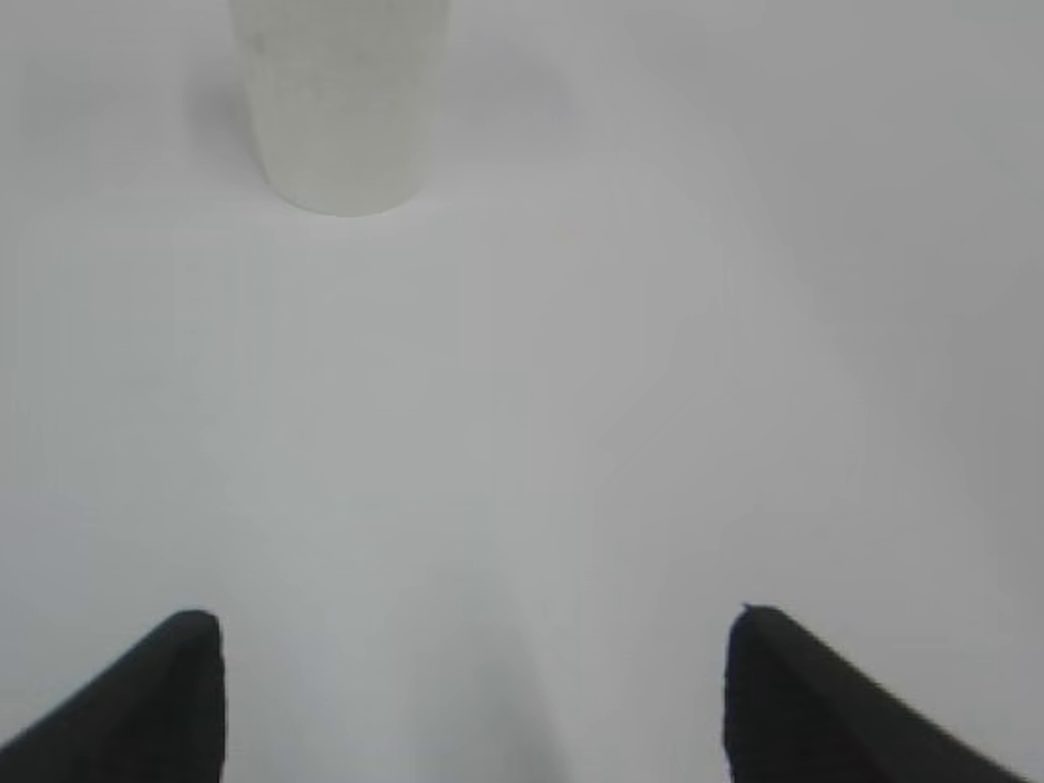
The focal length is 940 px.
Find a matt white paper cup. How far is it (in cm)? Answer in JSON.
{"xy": [341, 72], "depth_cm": 25.1}
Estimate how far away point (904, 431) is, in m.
0.239
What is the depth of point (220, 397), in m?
0.237
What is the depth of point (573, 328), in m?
0.259
